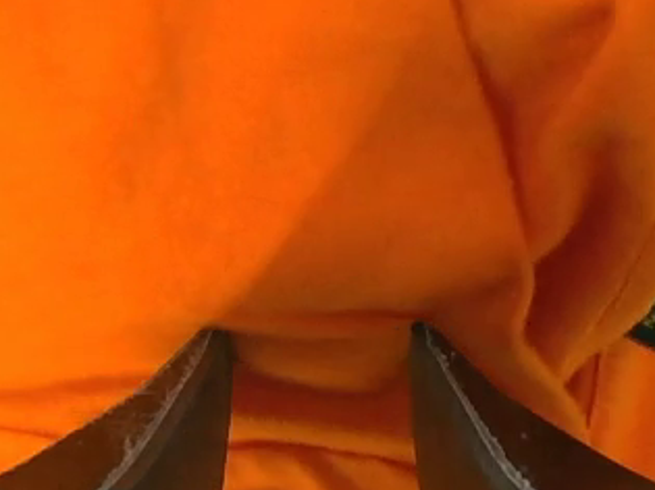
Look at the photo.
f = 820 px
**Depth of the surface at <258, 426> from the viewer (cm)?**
roughly 15.5 cm

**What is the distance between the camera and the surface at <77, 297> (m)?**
roughly 0.146 m

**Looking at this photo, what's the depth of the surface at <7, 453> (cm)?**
roughly 16.2 cm

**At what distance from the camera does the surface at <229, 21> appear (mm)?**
roughly 127 mm

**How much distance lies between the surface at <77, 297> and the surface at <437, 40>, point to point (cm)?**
roughly 7.7 cm

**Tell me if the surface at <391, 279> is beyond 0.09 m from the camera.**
yes

